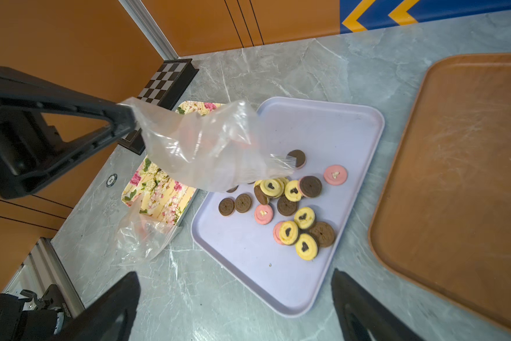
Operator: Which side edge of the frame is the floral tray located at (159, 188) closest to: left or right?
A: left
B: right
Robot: A: left
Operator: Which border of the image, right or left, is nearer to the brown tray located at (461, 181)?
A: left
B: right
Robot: B: right
